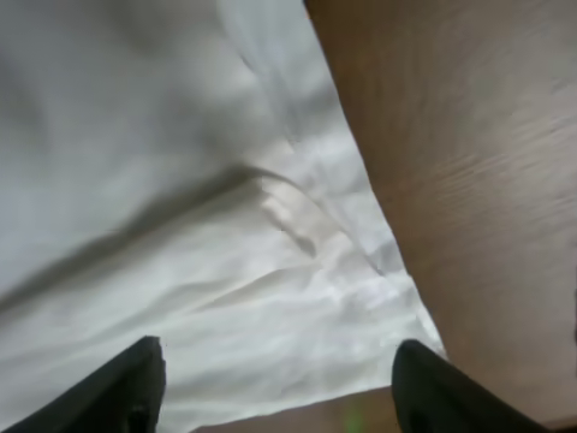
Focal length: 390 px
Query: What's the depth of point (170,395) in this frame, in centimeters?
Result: Its depth is about 24.1 cm.
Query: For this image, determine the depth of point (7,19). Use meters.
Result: 0.112 m.
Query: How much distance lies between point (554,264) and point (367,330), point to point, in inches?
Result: roughly 3.5 in
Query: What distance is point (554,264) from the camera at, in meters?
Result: Approximately 0.170 m.
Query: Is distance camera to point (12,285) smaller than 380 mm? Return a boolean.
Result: true
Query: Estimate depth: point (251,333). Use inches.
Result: 7.9 in or so.
